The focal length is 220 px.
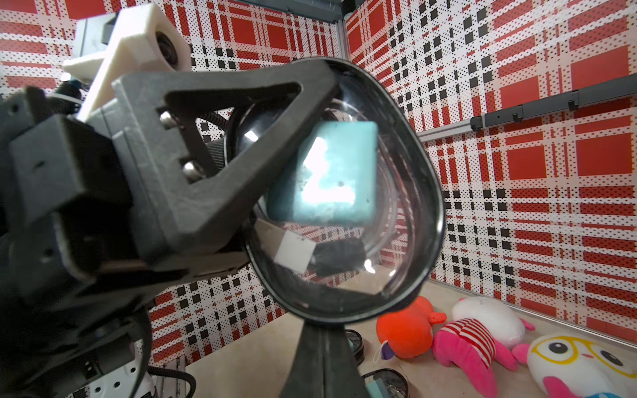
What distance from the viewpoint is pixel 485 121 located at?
54.1cm

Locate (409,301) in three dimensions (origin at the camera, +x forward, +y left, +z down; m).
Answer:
(0.079, -0.032, 0.035)

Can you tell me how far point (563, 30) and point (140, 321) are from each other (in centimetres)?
74.1

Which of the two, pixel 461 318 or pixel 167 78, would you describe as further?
pixel 461 318

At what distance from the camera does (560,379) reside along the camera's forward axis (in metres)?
0.316

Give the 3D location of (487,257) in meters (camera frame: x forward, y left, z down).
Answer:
(0.647, -0.486, 0.169)

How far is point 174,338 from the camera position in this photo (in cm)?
61.5

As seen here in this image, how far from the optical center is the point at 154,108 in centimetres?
7.7

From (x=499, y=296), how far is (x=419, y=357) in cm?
35.0

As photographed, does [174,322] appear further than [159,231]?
Yes

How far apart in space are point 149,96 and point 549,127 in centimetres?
69.6

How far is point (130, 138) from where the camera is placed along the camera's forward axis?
0.074 meters

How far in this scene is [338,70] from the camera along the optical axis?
0.095m

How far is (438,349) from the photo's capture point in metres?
0.436

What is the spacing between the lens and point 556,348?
0.352 metres

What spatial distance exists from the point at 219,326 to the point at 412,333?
0.551 meters

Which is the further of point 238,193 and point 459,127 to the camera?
point 459,127
